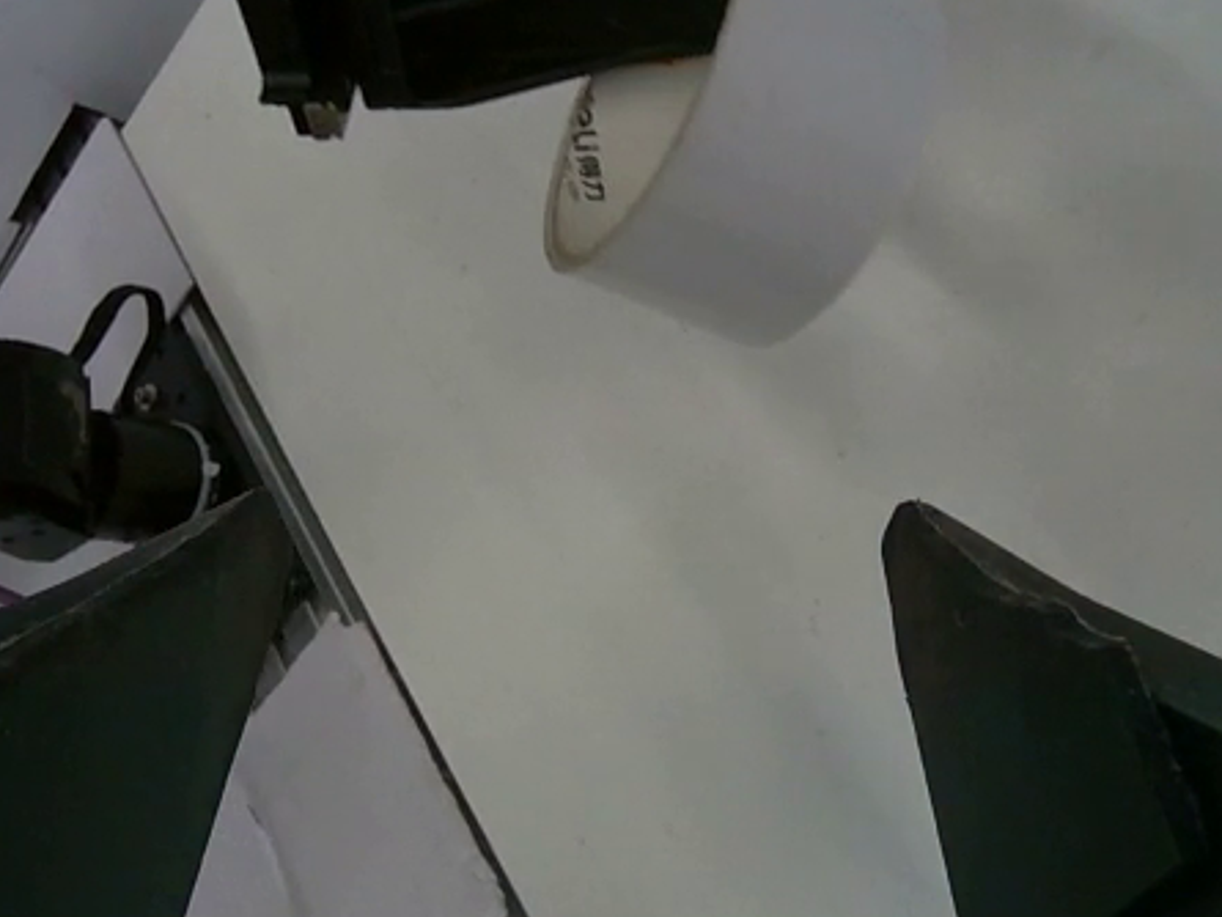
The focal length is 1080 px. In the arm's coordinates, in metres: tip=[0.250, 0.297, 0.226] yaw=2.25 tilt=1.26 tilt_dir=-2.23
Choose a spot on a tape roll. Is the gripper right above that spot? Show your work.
Tape roll: at (729, 182)
Where the gripper would land: (1017, 636)
Offset right in the image ≈ 0.005 m (measured parallel to the ground, though from here the point appears left of the landing spot)
Offset up in the image ≈ 0.067 m
Image right, in the arm's axes = (cos(yaw), sin(yaw)) = (cos(2.25), sin(2.25)) = (-0.628, 0.778)
Image up, in the arm's axes = (-sin(yaw), cos(yaw)) = (-0.778, -0.628)
Move = offset right × image right + offset up × image up = 0.005 × (-0.628, 0.778) + 0.067 × (-0.778, -0.628) = (-0.055, -0.038) m
New position = tip + move = (0.250, 0.297) + (-0.055, -0.038) = (0.195, 0.259) m
Distance to move = √((-0.055)² + (-0.038)²) = 0.067 m
Lined up (within 0.02 m)? 0.067 ≥ 0.02, so no
